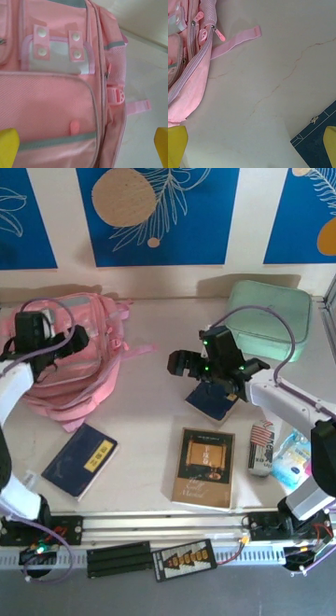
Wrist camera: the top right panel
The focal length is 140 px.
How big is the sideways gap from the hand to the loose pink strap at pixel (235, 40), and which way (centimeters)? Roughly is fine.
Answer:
5 centimeters to the left
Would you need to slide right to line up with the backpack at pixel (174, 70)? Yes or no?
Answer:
no
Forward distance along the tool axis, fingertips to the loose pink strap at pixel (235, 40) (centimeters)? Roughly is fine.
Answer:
approx. 25 centimeters
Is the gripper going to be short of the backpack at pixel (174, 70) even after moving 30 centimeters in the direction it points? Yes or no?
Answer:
no
